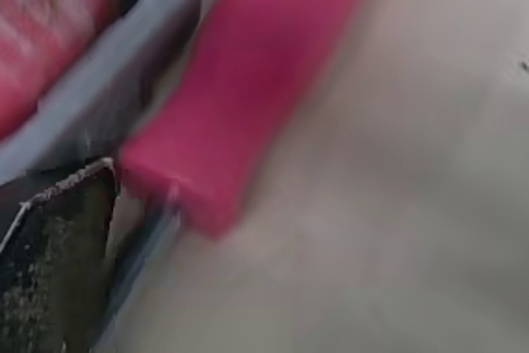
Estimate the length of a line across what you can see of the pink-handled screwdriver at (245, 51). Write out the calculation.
Actual span ≈ 2.0 cm
Endpoints: (201, 26), (307, 87)
Span in pixels = sqrt((307 - 201)^2 + (87 - 26)^2) = 122 px
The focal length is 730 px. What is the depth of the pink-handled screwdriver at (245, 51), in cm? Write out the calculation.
Distance = focal length * actual span / span in pixels = 730 * 2.0 / 122 = 12.0 cm
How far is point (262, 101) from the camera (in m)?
0.113
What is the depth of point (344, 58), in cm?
13.4
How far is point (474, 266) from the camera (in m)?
0.117
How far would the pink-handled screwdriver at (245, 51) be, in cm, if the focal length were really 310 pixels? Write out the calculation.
Distance = focal length * actual span / span in pixels = 310 * 2.0 / 122 = 5.1 cm
